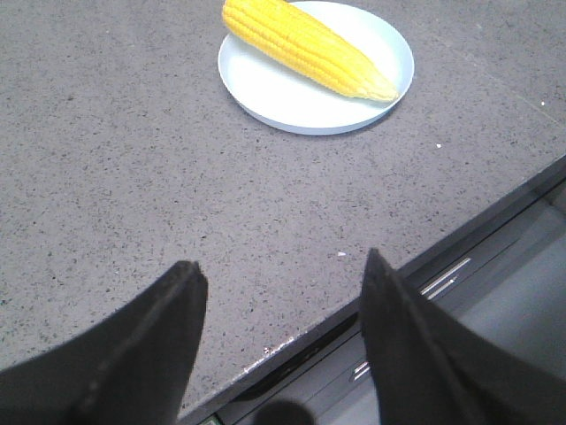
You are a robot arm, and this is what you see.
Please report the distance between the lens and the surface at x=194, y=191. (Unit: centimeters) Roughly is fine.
34 centimeters

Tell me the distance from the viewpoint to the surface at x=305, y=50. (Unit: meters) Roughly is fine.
0.38 meters

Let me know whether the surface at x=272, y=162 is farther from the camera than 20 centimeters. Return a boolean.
true

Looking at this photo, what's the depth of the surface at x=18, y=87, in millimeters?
416 millimeters

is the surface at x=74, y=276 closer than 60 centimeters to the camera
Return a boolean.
true

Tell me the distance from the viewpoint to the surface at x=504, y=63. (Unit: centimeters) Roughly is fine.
43 centimeters

